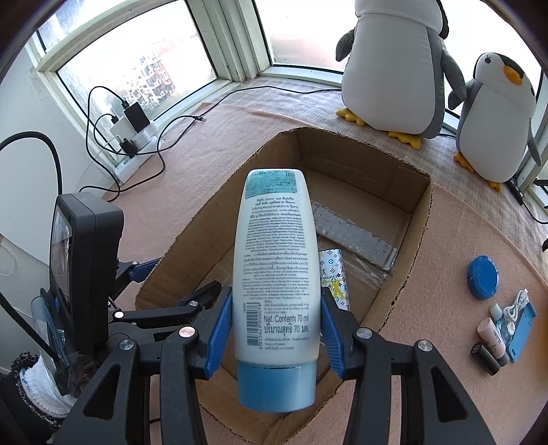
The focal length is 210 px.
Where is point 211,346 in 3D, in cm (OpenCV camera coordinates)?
(-2.4, 4.2, 7.0)

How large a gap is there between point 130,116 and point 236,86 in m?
0.294

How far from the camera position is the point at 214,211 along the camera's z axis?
19.5cm

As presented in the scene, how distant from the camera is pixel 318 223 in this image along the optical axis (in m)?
0.217

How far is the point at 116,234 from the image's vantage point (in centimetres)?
8.3

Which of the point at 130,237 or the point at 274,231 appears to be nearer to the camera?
the point at 274,231

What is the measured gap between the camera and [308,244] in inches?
4.26

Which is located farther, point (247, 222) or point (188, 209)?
point (188, 209)

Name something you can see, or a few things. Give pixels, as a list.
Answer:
- blue case (522,329)
- open cardboard box (416,219)
- blue cap (483,277)

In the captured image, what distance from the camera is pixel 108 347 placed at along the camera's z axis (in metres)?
0.084

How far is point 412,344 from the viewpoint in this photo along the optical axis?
0.147m

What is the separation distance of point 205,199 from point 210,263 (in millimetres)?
104

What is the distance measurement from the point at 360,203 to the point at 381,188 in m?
0.030

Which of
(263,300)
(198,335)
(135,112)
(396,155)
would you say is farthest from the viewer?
(135,112)

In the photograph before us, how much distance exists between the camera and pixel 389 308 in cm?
11.6

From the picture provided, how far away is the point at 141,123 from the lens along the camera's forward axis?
1.127ft

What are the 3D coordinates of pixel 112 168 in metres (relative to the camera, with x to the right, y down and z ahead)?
(-0.367, -0.155, 0.354)

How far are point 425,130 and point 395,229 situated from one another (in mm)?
186
